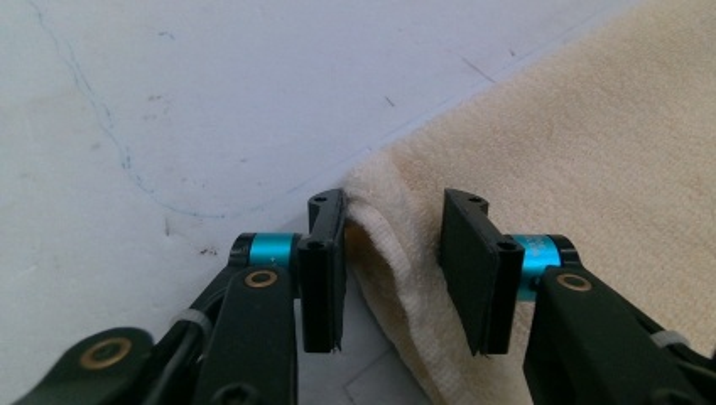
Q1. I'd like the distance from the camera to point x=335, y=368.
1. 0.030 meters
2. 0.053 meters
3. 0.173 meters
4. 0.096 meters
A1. 4

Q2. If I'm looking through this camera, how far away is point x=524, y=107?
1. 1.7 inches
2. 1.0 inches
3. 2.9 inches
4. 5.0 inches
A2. 4

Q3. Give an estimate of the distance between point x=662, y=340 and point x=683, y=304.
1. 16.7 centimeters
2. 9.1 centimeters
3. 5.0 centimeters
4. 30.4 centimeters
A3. 3

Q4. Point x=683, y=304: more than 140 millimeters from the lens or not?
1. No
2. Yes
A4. 1

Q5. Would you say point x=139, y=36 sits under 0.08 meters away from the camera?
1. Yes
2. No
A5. 2

